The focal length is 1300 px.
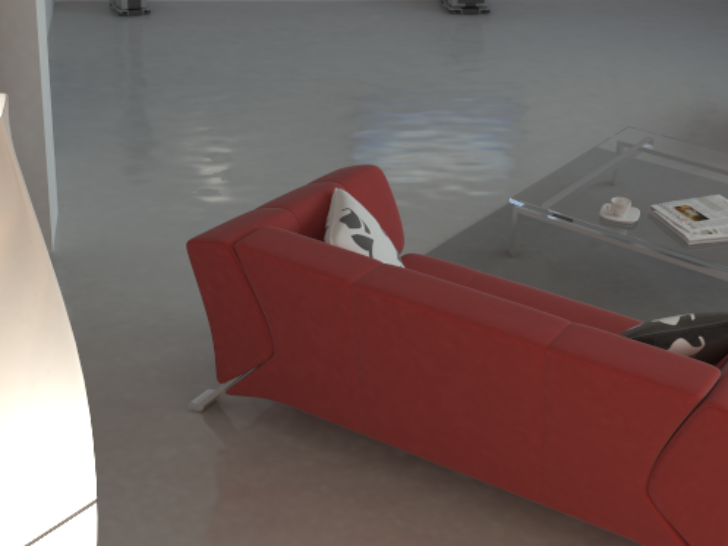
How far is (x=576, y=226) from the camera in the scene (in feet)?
17.2

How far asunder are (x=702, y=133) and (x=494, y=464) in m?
3.65

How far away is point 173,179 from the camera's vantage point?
604 cm

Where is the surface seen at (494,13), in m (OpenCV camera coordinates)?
(0.87, -1.74, 8.69)

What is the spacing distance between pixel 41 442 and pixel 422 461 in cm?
223

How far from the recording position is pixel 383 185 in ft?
14.9

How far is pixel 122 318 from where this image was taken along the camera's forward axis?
4.89m

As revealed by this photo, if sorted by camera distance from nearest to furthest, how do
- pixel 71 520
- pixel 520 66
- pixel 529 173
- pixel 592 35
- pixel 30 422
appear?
1. pixel 30 422
2. pixel 71 520
3. pixel 529 173
4. pixel 520 66
5. pixel 592 35

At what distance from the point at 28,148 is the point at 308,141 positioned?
1788 mm

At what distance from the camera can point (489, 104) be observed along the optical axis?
7.13m

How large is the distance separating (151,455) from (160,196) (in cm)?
198

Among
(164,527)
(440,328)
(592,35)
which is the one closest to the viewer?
(440,328)

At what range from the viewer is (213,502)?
12.9 ft

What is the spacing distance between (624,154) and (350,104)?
179 cm

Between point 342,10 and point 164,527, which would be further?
point 342,10

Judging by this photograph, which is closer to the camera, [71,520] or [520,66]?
[71,520]

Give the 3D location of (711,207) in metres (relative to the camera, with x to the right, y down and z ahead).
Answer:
(1.39, -0.27, 5.25)

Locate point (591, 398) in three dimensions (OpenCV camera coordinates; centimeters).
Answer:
(59, 33, 341)

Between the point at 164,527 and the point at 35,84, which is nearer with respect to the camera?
the point at 164,527

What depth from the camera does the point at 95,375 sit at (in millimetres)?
4527

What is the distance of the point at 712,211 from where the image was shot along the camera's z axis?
17.1 feet

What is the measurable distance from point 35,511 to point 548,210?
3.42 meters

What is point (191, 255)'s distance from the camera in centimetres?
396
